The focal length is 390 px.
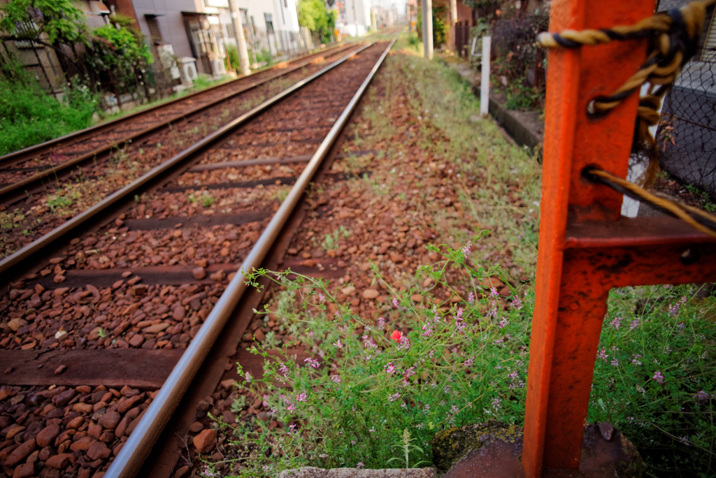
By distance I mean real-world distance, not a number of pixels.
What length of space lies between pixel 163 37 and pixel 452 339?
20591mm

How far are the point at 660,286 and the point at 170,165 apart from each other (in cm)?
516

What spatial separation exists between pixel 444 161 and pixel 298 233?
6.95ft

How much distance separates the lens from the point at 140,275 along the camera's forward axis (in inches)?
120

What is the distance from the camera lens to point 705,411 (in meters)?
1.35

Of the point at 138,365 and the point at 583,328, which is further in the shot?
the point at 138,365

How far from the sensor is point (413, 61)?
48.5ft

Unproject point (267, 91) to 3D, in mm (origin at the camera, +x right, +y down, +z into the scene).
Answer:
(-2526, -4125, 10820)

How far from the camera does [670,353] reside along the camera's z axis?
5.30 ft

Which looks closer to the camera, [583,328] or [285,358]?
[583,328]

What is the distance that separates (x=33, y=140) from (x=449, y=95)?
26.9ft

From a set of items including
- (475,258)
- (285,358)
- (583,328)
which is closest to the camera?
(583,328)

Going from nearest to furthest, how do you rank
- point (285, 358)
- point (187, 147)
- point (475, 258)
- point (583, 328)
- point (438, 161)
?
1. point (583, 328)
2. point (285, 358)
3. point (475, 258)
4. point (438, 161)
5. point (187, 147)

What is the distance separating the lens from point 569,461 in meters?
1.14

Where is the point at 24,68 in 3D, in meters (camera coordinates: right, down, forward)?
(-8.64, -4.43, 10.06)

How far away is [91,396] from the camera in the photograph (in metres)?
2.05

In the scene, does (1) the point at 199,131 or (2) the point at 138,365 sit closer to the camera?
(2) the point at 138,365

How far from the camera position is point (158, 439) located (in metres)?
1.75

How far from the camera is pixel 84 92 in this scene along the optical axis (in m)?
10.4

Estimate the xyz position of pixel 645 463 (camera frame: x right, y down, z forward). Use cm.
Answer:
(90, 70, 122)

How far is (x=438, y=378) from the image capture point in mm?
1856

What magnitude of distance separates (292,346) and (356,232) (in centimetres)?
136

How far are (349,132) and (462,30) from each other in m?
11.1
